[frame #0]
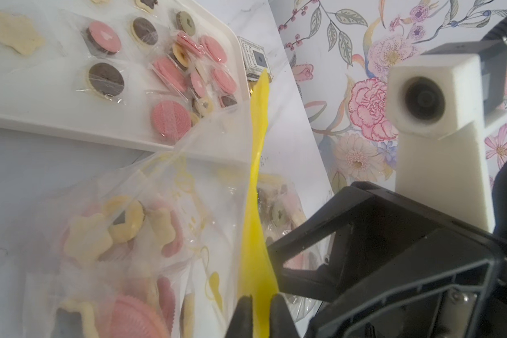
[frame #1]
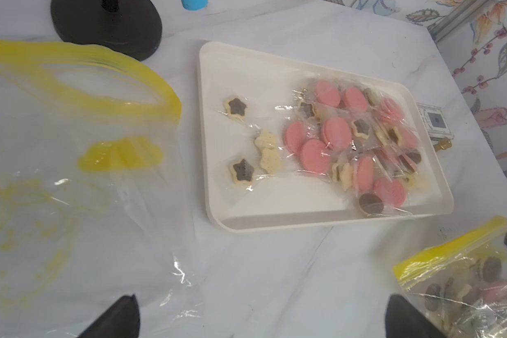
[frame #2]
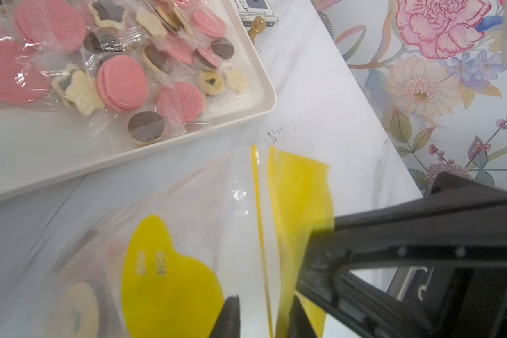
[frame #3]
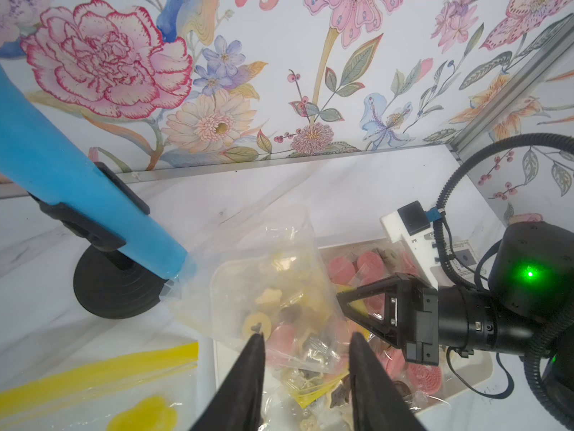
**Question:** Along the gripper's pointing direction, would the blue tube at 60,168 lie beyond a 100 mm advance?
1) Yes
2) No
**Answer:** 2)

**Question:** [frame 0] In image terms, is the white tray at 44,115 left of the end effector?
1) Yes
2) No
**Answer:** 1)

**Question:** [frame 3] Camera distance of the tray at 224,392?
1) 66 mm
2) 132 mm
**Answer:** 1)

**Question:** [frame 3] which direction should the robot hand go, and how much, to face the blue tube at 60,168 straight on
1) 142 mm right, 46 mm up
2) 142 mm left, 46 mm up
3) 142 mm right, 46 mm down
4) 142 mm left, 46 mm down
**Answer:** 2)

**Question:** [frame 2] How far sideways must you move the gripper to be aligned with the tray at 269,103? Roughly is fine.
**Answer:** 9 mm right.

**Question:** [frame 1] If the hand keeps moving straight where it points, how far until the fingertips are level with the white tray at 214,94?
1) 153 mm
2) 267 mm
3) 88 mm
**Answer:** 2)

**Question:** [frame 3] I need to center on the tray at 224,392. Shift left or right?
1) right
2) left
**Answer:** 2)

